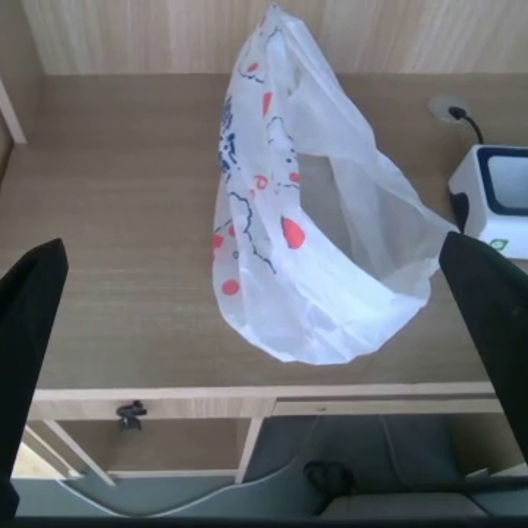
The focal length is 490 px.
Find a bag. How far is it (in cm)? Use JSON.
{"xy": [308, 251], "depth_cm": 40.1}
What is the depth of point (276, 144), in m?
0.431
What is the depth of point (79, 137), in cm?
64.8
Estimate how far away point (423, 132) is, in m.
0.659
